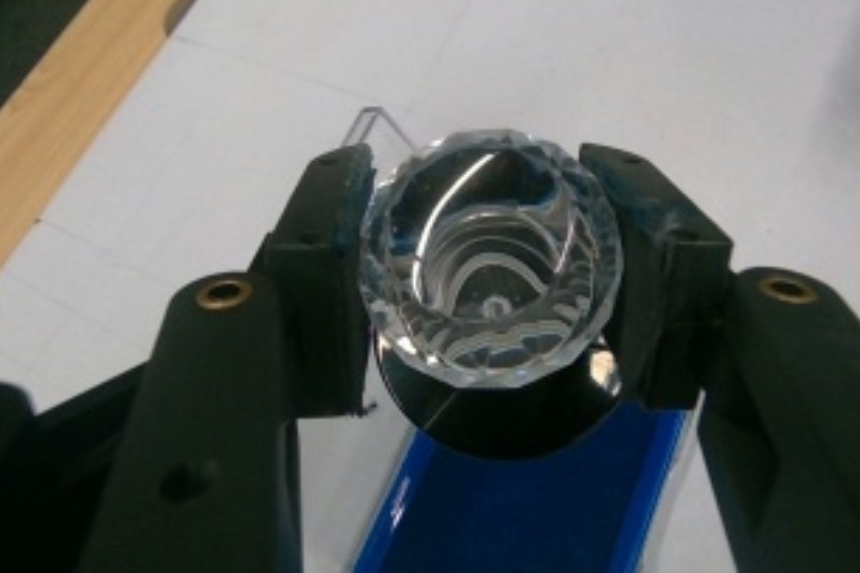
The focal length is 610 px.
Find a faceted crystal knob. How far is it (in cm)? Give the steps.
Pixel: (490, 248)
Endpoints: (490, 130), (490, 386)
Apparent size = 386 - 130 = 256 px
Real size ≈ 4.1 cm
Distance = focal length × real size / apparent size = 610 × 4.1 / 256 = 9.8 cm
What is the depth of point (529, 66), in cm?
28.4
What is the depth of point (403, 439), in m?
0.229
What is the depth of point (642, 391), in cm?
9.1
